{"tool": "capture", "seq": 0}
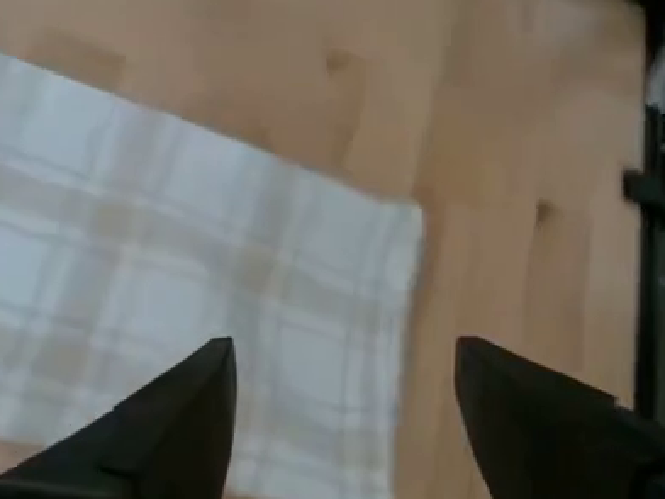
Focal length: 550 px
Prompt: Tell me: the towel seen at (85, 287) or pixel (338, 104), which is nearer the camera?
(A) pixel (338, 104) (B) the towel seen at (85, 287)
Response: B

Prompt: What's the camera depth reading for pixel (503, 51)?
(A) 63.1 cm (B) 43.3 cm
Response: B

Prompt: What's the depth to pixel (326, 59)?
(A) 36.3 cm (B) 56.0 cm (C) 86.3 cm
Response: A

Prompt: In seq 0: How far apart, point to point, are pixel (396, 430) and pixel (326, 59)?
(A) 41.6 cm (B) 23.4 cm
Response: B

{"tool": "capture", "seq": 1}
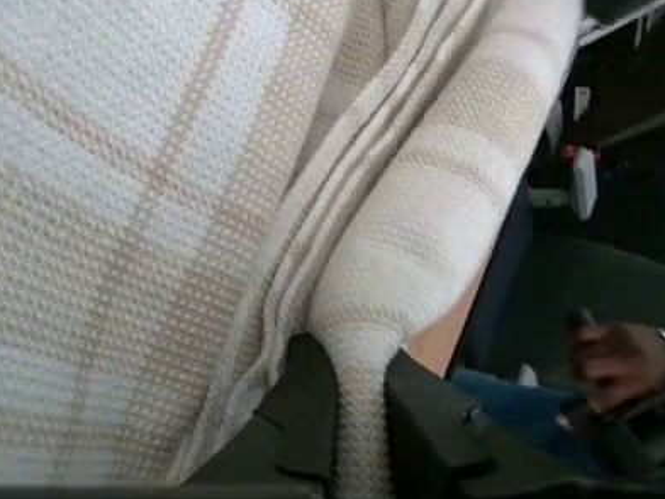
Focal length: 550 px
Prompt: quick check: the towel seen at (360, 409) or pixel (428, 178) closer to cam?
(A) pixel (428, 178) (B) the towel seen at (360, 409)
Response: B

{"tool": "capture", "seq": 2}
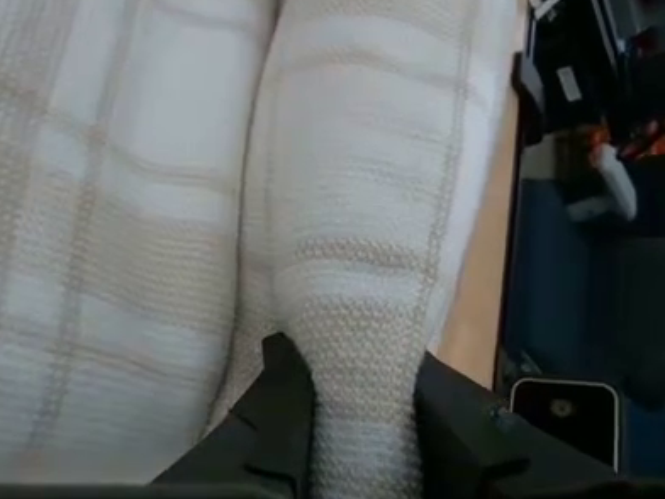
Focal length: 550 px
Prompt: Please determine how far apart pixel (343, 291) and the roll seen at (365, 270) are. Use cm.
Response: 0.5 cm.

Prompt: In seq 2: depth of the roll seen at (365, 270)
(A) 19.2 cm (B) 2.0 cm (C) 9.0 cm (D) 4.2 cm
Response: C

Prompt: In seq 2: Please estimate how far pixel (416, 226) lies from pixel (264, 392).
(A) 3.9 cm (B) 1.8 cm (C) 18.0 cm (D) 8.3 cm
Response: A

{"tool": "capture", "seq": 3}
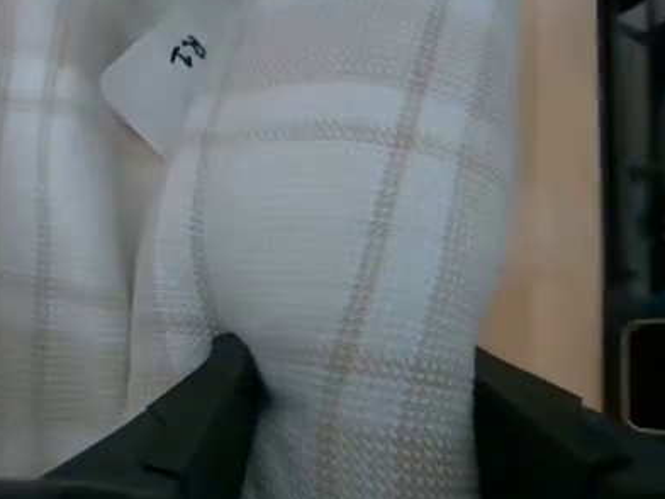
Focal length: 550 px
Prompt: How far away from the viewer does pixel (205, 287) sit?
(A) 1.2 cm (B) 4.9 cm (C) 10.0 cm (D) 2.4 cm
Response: C

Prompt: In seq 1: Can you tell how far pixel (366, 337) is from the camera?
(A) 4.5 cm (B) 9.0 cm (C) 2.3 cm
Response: B

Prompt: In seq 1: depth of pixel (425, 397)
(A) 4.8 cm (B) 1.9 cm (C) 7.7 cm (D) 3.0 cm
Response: C

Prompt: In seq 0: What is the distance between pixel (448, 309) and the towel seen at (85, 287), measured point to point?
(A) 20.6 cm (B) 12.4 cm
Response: A

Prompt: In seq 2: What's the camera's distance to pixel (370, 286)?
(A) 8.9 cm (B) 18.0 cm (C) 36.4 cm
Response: A

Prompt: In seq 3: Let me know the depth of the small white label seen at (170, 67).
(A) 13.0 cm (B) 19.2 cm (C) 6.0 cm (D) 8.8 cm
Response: A

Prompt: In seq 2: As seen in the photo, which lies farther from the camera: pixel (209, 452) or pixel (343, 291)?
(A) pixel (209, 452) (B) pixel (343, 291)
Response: B

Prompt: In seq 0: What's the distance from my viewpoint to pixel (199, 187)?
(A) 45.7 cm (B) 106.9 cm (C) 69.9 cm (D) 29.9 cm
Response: D

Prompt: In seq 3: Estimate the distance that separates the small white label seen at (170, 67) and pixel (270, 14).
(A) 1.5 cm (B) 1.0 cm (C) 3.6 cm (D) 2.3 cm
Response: C

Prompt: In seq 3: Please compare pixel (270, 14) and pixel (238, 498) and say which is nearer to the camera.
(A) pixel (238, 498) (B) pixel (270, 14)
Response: A

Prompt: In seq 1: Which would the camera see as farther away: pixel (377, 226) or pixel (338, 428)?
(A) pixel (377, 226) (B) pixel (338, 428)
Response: A

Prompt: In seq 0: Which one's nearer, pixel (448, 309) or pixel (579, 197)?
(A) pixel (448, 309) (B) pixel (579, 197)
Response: A

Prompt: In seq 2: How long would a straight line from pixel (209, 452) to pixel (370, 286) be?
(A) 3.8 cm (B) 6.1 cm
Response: A

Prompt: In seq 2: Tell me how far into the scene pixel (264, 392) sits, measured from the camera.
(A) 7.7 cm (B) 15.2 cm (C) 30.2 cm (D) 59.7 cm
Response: A

